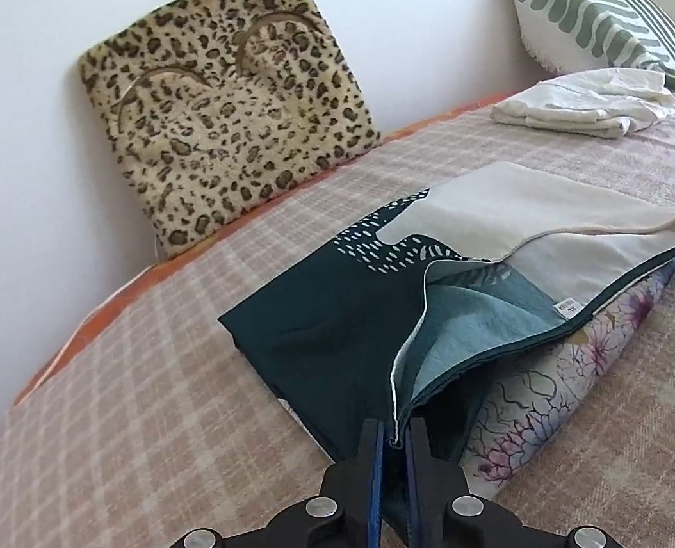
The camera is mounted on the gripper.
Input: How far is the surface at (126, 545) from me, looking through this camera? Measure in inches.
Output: Around 6.7 inches.
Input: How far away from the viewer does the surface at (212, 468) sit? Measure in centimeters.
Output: The surface at (212, 468) sits about 19.7 centimeters away.
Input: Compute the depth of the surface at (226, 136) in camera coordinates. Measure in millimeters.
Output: That's 514 millimeters.
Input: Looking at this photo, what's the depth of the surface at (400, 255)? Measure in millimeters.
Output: Depth: 252 millimeters.
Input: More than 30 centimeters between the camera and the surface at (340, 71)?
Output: yes
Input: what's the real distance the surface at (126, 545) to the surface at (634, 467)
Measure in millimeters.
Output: That's roughly 272 millimeters.
